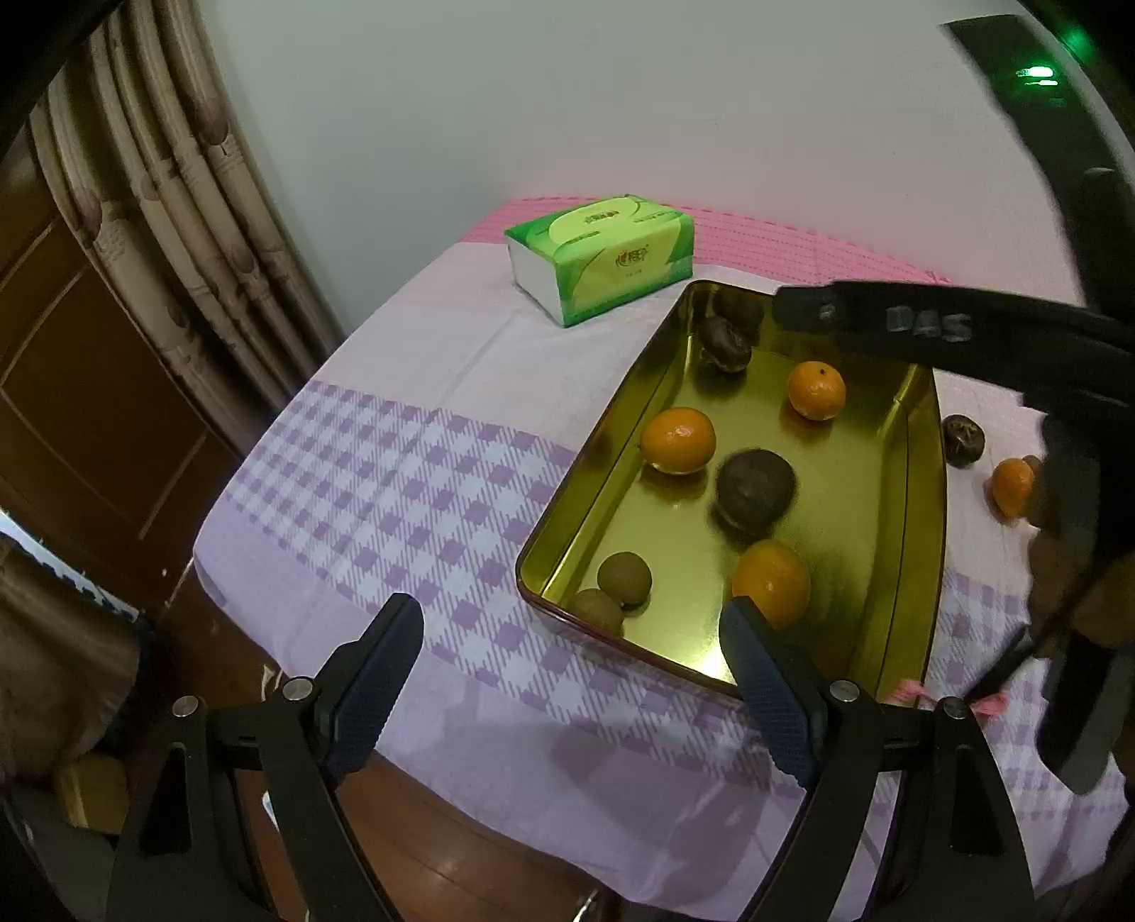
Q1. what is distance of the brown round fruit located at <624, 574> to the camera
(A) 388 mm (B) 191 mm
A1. B

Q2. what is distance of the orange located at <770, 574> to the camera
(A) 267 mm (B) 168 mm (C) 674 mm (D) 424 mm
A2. B

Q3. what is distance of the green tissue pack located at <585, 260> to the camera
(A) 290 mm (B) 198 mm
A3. A

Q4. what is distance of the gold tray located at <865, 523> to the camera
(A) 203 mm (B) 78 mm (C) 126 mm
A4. A

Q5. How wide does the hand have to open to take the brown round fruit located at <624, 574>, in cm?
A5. 2.6 cm

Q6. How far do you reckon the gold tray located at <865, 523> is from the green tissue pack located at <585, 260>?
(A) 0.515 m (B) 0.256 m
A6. B

